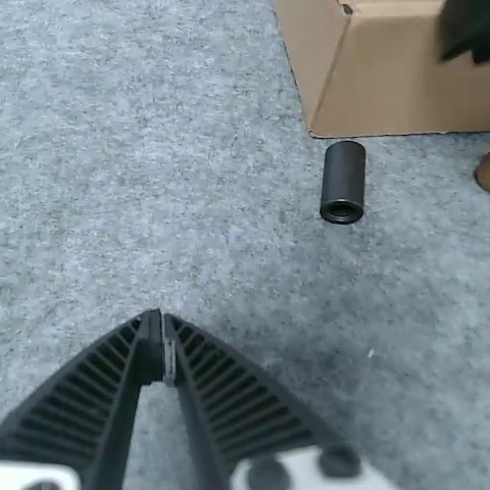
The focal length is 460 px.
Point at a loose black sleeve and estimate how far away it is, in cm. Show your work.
Location: (343, 181)
Endpoints: (341, 224), (344, 141)
Size in pixels = √((344 - 341)² + (224 - 141)²) = 83 px
Real size ≈ 3.8 cm
Depth = focal length × real size / size in pixels = 460 × 3.8 / 83 = 21.1 cm
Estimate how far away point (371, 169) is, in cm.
22.3
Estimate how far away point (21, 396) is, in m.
0.169
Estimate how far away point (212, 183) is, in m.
0.218
